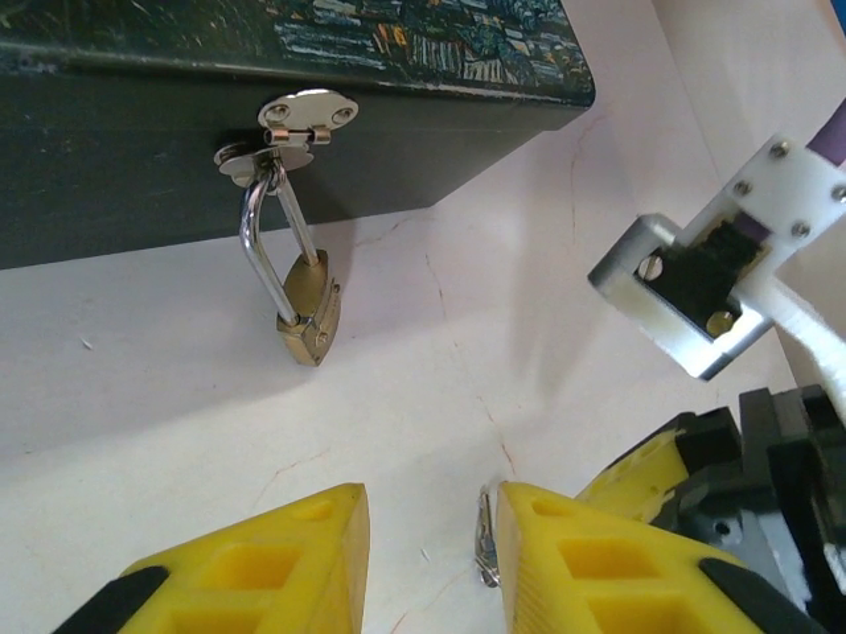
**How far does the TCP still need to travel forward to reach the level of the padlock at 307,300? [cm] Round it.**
About 7 cm.

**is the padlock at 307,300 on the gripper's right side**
no

